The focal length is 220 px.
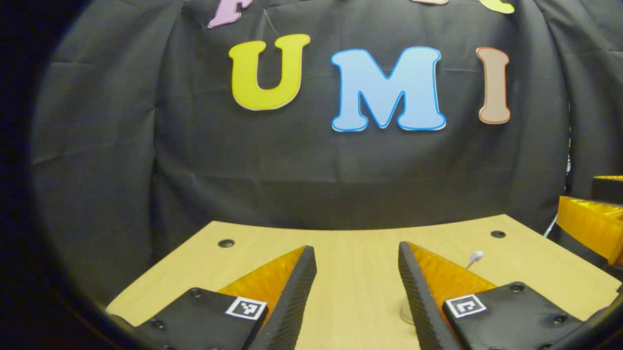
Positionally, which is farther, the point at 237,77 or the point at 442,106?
the point at 237,77

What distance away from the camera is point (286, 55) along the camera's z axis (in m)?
0.629

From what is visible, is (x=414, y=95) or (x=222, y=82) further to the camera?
(x=222, y=82)

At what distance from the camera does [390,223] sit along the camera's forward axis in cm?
69.5

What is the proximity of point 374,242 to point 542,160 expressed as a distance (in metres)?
0.693

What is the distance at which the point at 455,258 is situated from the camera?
0.489 meters

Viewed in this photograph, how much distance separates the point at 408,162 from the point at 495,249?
445 millimetres

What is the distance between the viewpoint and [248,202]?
2.589 feet

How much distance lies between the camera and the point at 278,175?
740 millimetres

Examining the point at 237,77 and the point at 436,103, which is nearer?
the point at 436,103

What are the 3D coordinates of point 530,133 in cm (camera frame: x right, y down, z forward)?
(72.4, -14.1, 44.6)

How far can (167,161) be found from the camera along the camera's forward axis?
82.0 cm

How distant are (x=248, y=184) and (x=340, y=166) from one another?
1.112 ft

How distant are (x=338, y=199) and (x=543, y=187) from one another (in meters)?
0.808

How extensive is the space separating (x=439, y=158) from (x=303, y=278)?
66.1 cm

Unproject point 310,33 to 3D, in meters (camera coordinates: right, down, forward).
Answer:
(-0.032, -0.531, 0.594)

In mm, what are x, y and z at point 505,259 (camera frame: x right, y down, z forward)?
(533, 308, 402)

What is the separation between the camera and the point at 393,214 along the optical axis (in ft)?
2.251

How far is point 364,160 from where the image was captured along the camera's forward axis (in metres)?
0.671

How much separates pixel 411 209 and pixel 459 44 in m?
0.683

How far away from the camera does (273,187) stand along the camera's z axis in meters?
0.754
